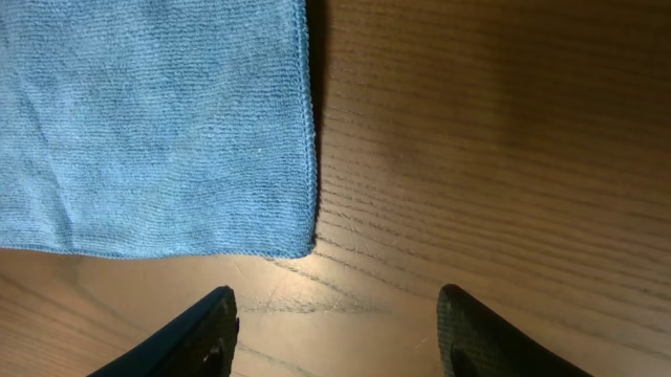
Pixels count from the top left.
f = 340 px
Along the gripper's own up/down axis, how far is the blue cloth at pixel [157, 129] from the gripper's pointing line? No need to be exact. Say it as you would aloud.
Three centimetres up
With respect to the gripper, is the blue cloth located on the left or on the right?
Left
